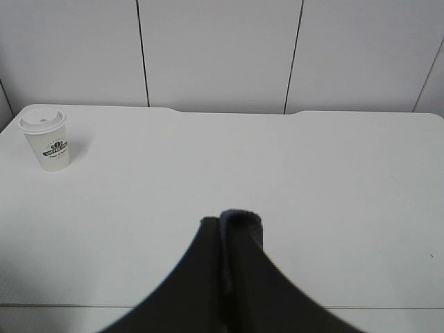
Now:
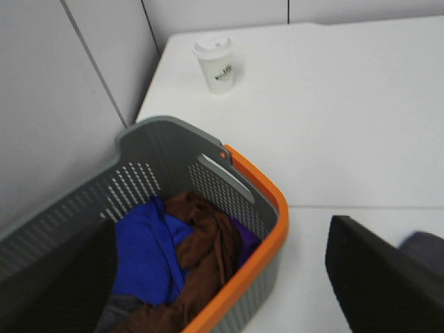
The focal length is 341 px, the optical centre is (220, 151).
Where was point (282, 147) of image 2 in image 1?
[95, 232]
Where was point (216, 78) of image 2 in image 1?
[44, 154]
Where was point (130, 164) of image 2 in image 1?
out of view
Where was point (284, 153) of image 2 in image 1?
[95, 239]
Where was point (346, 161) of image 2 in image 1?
[154, 249]
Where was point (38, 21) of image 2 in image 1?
out of view
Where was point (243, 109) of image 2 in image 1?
[70, 188]
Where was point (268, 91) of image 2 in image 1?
[104, 171]
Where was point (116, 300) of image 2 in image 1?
out of view
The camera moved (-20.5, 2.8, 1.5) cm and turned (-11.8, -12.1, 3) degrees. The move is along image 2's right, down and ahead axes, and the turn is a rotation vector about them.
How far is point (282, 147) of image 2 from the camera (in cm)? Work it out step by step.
In image 1: (95, 232)
Lens distortion: small
Without the rotation = (95, 232) rotated by (11.8, 12.1, -3) degrees = (177, 162)
Shift in x = 177 - 282 = -105 px
Pixels from centre = 177 - 220 = -43 px
Depth = (focal length * move right - pixels from centre * move ahead) / shift = (341 * (-20.5) - (-43) * 1.5) / (-105) = (-6990.5 - (-64.5)) / (-105) = -6926 / (-105) = 66.0 cm
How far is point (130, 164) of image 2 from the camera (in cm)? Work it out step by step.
In image 1: out of view, so can't triangulate
Depth: about 50.3 cm
